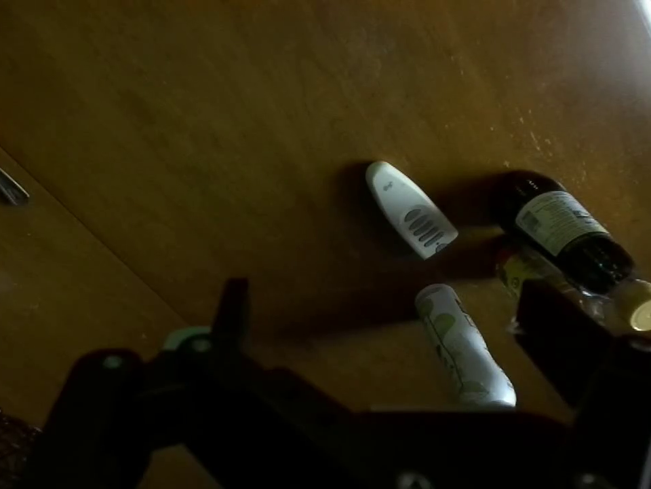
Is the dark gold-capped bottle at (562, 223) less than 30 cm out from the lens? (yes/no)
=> No
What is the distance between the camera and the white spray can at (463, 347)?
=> Approx. 53.7 cm
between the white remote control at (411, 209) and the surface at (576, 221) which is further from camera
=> The white remote control at (411, 209)
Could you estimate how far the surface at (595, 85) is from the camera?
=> Approx. 52.9 cm
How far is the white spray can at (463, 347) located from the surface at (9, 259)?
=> Approx. 49.4 cm
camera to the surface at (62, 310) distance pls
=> Approx. 55.3 cm
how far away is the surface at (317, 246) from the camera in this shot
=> Approx. 57.0 cm
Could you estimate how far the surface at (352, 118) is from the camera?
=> Approx. 50.2 cm
